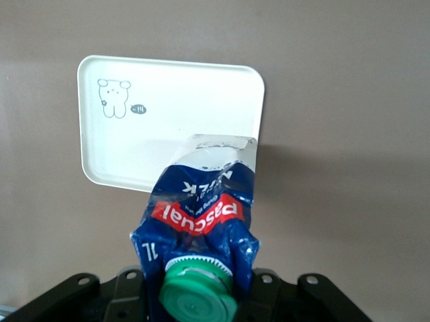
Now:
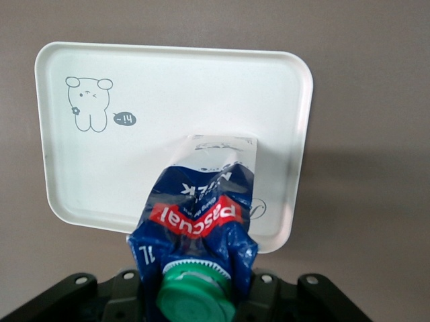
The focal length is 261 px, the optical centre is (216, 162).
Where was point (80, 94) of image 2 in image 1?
[108, 91]
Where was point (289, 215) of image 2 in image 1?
hidden
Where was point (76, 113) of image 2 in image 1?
[104, 104]
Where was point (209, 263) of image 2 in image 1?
moved
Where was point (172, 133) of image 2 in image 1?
[171, 119]
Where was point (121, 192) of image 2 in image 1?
[134, 161]
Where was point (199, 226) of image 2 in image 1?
moved
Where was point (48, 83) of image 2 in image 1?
[85, 83]
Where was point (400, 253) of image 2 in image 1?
[326, 206]
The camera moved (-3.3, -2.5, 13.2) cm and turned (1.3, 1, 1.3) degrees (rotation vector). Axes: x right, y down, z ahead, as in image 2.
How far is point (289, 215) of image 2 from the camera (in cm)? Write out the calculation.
Same point in image 1: hidden, so can't triangulate
Depth by eye ~ 29.1 cm
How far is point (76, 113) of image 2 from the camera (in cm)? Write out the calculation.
Same point in image 1: (104, 104)
Lens distortion: small
Corrected for the turn = (104, 104) rotated by (-1.3, -1, -1.3) degrees = (98, 112)
Shift in x = 98 - 76 = 22 px
Pixels from centre = 98 - 216 = -118 px
Depth = (focal length * move right - pixels from centre * move ahead) / shift = (261 * (-3.3) - (-118) * 13.2) / 22 = (-861.3 - (-1557.6)) / 22 = 696.3 / 22 = 31.6 cm
